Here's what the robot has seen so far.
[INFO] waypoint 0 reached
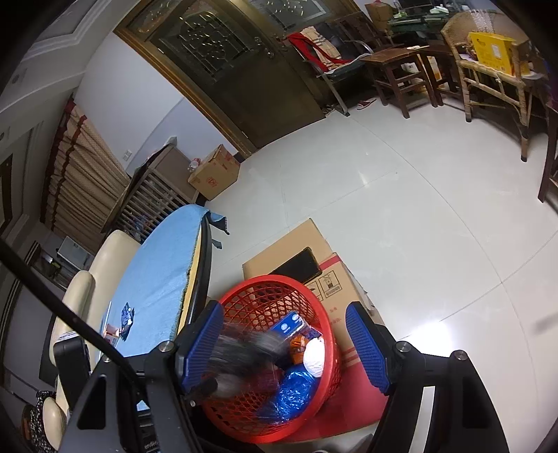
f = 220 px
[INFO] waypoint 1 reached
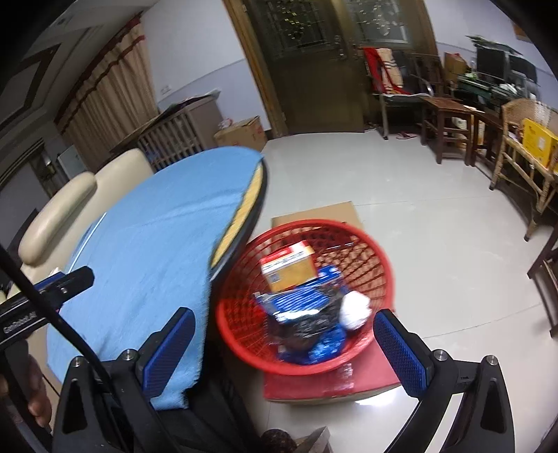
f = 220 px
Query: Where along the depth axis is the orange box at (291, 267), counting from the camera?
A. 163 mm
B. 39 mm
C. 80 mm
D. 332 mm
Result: D
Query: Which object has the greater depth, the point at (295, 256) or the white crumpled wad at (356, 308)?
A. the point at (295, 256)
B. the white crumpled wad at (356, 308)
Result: A
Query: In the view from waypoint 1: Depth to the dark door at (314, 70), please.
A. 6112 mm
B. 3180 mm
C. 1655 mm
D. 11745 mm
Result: C
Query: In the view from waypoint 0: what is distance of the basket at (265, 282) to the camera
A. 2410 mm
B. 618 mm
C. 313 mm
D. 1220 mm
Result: C
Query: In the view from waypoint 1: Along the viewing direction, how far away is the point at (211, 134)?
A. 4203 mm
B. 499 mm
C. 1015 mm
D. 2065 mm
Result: D
